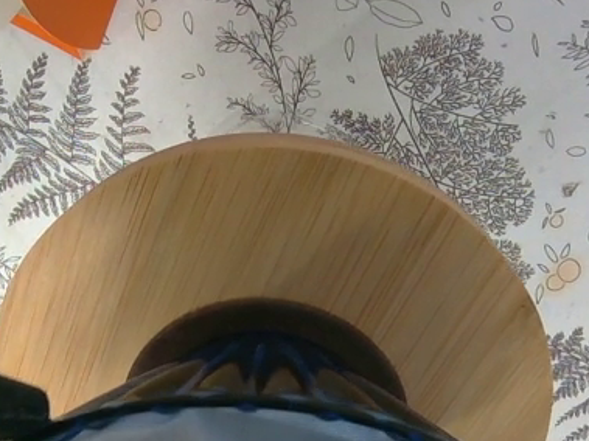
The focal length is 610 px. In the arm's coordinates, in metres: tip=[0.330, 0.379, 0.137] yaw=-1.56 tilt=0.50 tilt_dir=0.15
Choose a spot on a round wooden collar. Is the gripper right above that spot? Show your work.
Round wooden collar: at (306, 221)
Spot straight below the gripper: (274, 220)
Gap right in the image ≈ 0.013 m
Gap up in the image ≈ 0.042 m
Image right, in the arm's axes = (cos(yaw), sin(yaw)) = (cos(-1.56), sin(-1.56)) = (0.011, -1.000)
Image up, in the arm's axes = (-sin(yaw), cos(yaw)) = (1.000, 0.011)
Move = gap right × image right + gap up × image up = 0.013 × (0.011, -1.000) + 0.042 × (1.000, 0.011) = (0.042, -0.013) m
New position = tip + move = (0.330, 0.379) + (0.042, -0.013) = (0.372, 0.366) m
Length of the move = √(0.042² + (-0.013)²) = 0.044 m
Lined up (within 0.02 m)? 0.044 ≥ 0.02, so no
